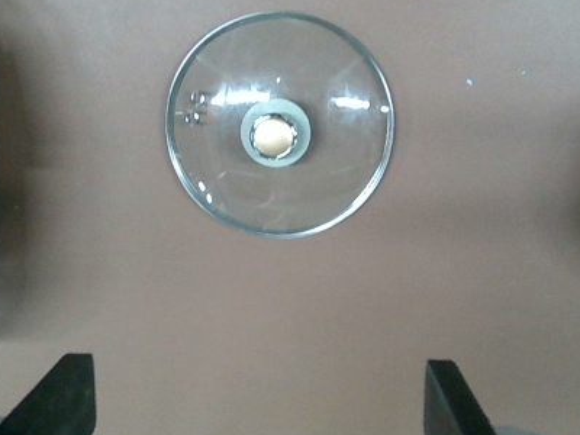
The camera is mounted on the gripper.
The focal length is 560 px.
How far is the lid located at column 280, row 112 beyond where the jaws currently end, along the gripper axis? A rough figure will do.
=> 0.39 m
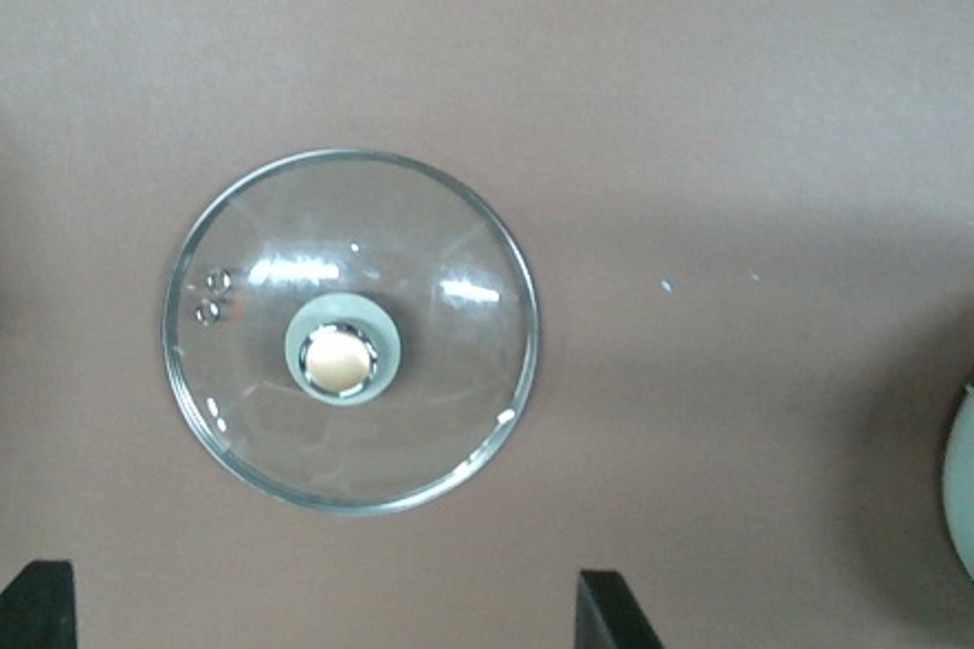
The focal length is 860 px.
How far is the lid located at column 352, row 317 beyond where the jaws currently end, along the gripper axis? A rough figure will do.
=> 0.34 m
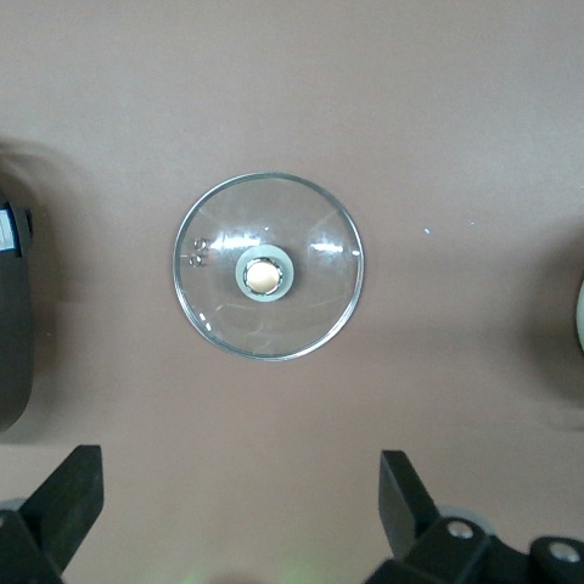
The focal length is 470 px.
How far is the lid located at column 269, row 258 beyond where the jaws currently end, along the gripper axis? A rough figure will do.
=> 0.39 m
